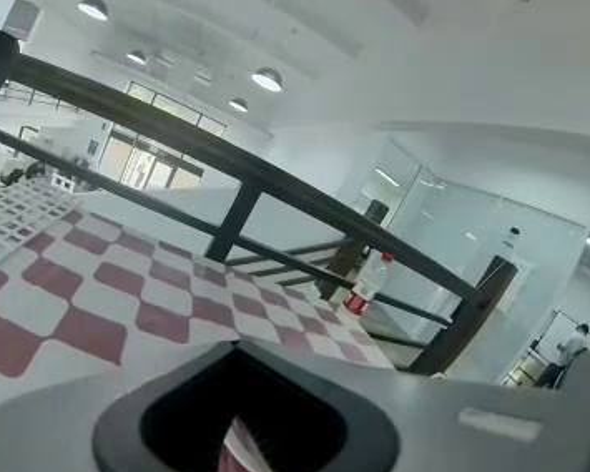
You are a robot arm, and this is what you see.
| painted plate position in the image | Can't see any painted plate |
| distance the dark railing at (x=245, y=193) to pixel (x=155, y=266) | 0.34 m |
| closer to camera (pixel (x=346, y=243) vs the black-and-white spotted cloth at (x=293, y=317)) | Black-and-white spotted cloth not found |
